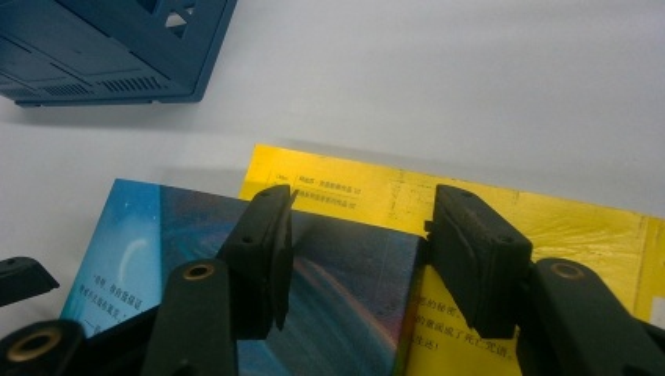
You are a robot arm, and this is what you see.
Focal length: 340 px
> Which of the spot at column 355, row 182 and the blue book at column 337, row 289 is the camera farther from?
the spot at column 355, row 182
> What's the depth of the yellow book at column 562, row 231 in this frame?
approx. 9.5 centimeters
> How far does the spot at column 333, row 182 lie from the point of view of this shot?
approx. 12.8 centimeters
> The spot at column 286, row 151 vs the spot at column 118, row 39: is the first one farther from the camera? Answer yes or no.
no
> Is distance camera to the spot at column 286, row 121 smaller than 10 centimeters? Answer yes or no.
no
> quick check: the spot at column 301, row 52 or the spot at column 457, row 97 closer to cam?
the spot at column 457, row 97
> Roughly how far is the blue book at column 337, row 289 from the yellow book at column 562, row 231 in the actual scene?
approx. 6.5 centimeters
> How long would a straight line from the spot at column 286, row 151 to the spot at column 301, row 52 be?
approx. 7.1 centimeters
